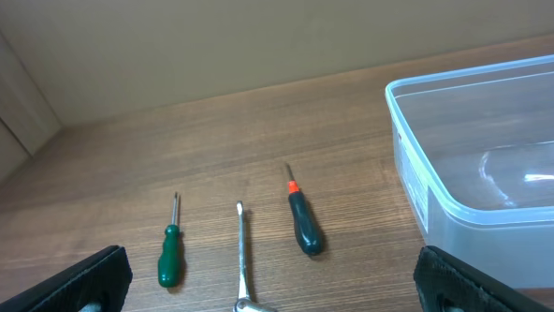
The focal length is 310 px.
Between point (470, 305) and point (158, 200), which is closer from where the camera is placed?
point (470, 305)

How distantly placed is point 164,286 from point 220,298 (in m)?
0.055

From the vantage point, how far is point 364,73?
0.565 m

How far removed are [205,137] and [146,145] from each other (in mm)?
107

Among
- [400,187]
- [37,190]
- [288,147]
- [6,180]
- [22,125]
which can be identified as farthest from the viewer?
[22,125]

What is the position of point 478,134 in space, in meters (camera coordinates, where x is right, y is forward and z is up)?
(0.217, 0.325, 0.023)

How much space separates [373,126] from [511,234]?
0.268 m

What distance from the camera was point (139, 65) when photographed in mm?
575

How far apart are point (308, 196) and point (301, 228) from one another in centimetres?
6.2

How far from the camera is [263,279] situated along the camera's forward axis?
270mm

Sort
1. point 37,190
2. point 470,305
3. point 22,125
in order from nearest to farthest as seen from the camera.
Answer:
1. point 470,305
2. point 37,190
3. point 22,125

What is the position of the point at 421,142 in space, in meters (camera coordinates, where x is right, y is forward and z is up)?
(0.159, 0.333, 0.014)

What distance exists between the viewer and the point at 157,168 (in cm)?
45.0

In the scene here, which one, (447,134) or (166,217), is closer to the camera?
(447,134)

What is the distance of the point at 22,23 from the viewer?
0.526m

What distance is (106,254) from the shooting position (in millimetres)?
84

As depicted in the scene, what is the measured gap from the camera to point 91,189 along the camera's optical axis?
1.442ft

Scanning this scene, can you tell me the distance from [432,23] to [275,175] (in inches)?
16.17

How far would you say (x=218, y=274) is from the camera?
0.932 feet

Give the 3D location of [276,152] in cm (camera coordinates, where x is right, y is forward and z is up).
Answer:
(-0.1, 42.2, 0.5)

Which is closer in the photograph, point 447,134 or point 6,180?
point 447,134

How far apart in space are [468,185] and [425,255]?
263mm

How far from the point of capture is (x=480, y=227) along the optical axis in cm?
16.9
